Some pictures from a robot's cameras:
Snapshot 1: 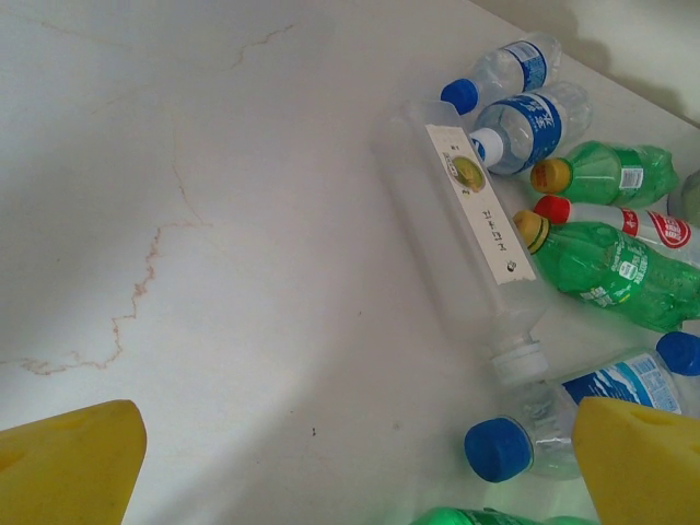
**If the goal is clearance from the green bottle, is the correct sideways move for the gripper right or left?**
left

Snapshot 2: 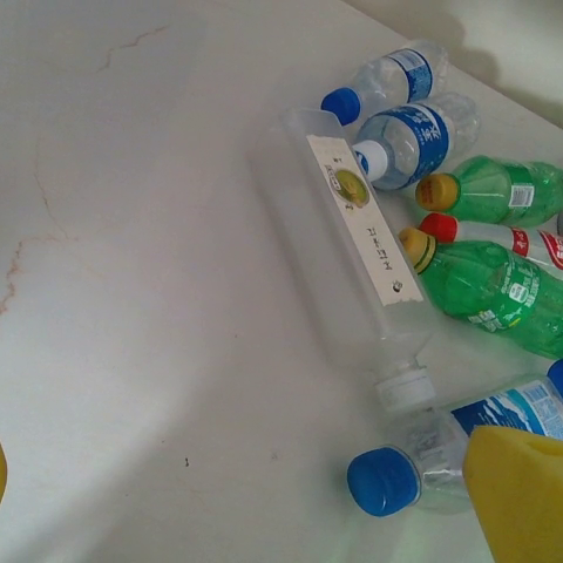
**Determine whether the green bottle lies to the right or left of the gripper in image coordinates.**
right

